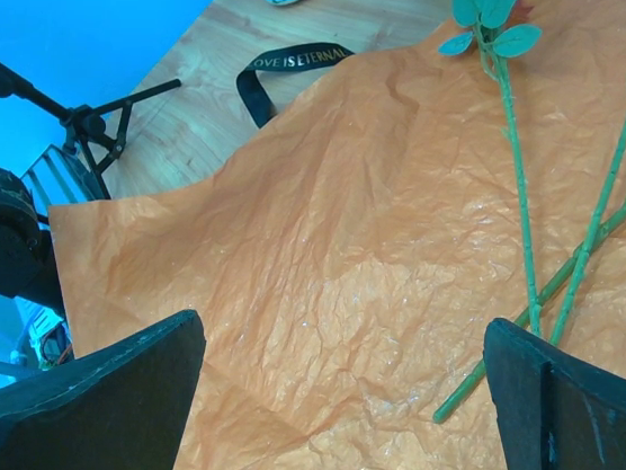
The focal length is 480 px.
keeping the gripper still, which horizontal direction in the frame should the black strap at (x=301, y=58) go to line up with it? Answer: Right.
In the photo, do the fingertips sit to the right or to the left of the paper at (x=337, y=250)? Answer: Right.
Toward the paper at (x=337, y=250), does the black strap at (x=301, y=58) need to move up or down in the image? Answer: Down.
